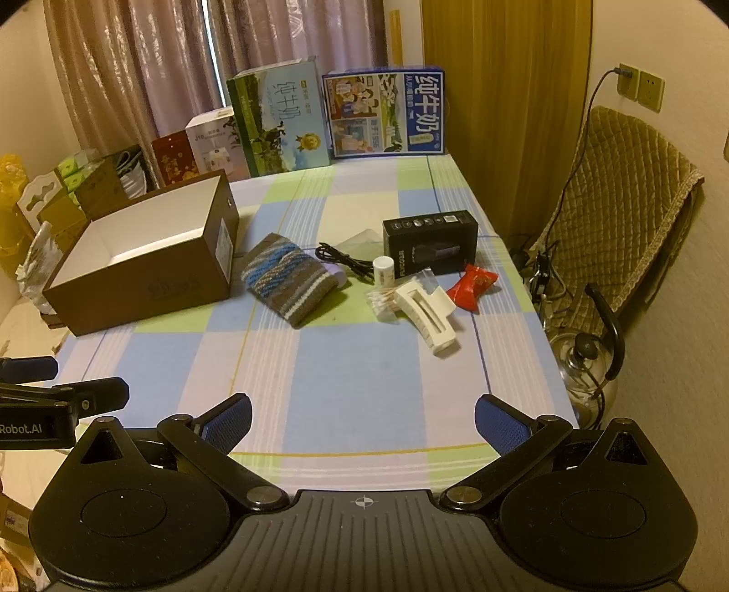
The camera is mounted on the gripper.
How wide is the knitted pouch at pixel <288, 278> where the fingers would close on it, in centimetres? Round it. It's about 10 centimetres across.
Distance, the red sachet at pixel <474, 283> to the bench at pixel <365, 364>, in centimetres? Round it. Around 19 centimetres, point to point.
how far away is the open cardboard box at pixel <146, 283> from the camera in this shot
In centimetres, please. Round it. About 46 centimetres.
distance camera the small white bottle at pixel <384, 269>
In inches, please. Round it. About 18 inches.
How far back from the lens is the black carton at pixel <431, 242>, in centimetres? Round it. It's 46 centimetres away.
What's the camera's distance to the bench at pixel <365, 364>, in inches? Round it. Maybe 15 inches.
